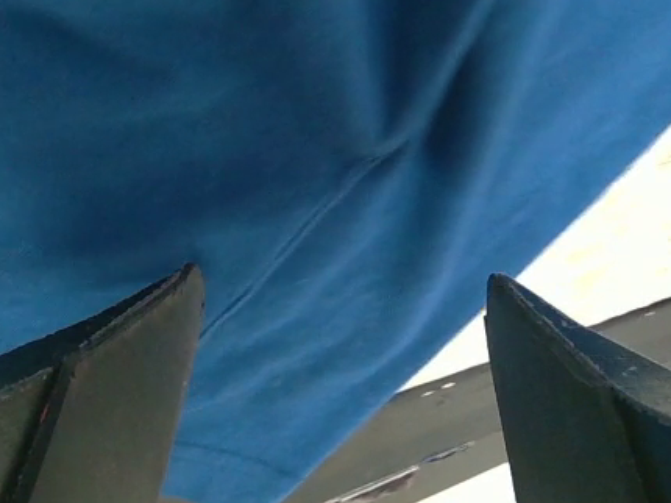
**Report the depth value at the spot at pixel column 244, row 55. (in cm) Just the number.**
13

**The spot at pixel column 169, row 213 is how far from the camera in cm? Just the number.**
15

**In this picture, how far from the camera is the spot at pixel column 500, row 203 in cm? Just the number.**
20

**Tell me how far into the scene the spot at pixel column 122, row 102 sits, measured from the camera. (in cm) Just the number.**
13

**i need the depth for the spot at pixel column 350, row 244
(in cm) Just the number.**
18

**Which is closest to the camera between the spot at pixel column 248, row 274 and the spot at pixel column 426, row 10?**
spot at pixel column 426, row 10

